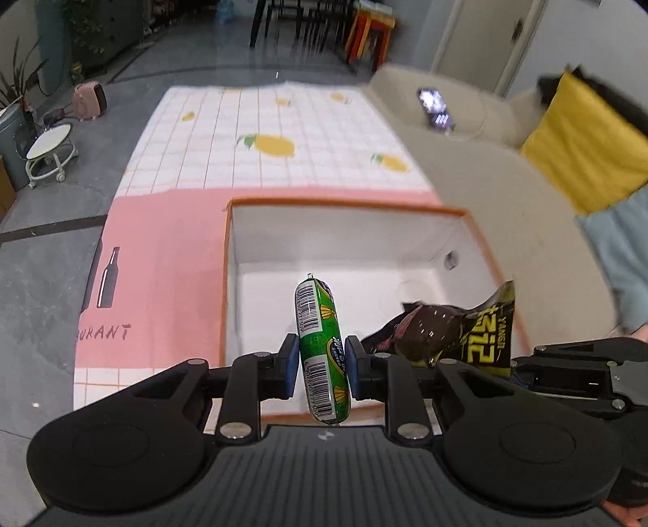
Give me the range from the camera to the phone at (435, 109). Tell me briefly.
The range from the camera to the phone at (435, 109) is 30.4 inches.
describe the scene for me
A black two-finger gripper is holding a can over an open white box with an orange rim, with a dark snack bag next to it. The box sits on a table with a pink and checked lemon-print cloth. Around it are a beige sofa with cushions, a small round stool and a grey tiled floor.
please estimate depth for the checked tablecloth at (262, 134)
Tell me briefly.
The range from the camera to the checked tablecloth at (262, 134) is 22.5 inches.
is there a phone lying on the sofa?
Yes, a phone is on the sofa.
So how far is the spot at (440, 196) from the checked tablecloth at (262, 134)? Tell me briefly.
Going straight from the spot at (440, 196) to the checked tablecloth at (262, 134) covers 15.2 inches.
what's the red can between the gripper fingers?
The can is green, not red.
